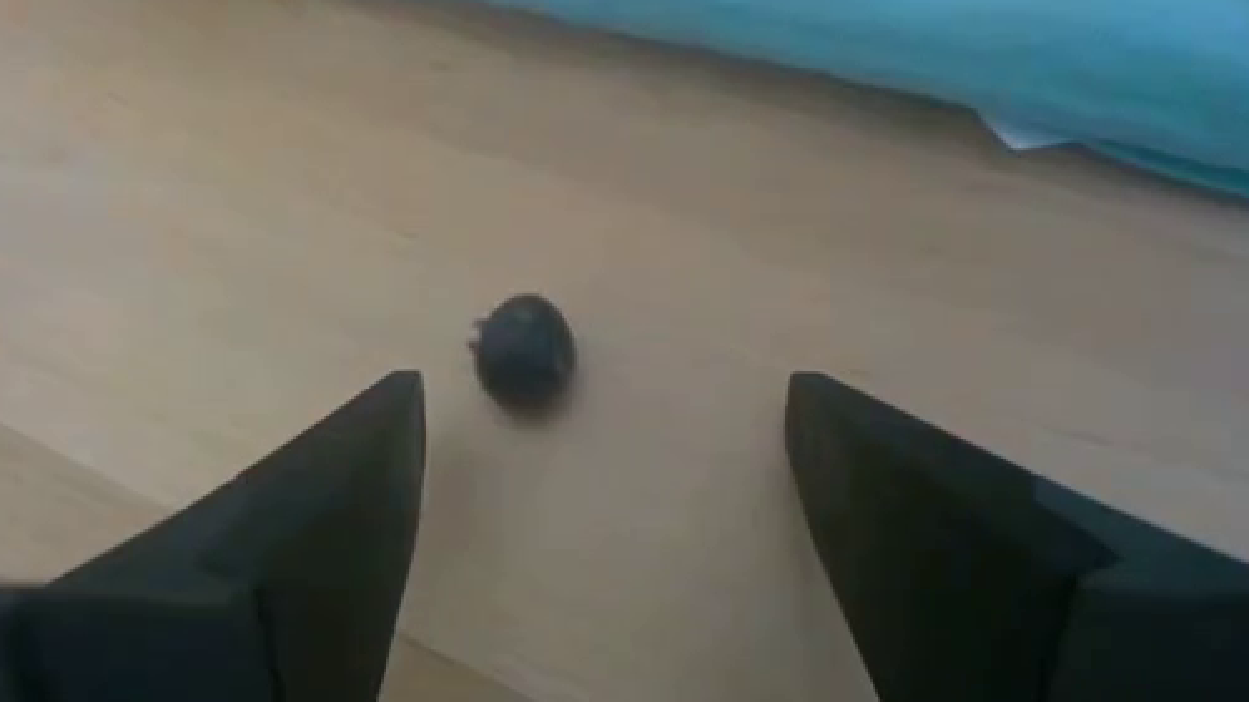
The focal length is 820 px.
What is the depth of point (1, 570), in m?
0.117
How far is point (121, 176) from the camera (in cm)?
14.4
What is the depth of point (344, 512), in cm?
7.3
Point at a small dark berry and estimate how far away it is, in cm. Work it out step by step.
Location: (527, 349)
Edge pixels: (499, 306), (551, 409)
Apparent size = sqrt((551 - 499)^2 + (409 - 306)^2) = 115 px
Actual size ≈ 1.7 cm
Distance = focal length * actual size / apparent size = 820 * 1.7 / 115 = 12.1 cm
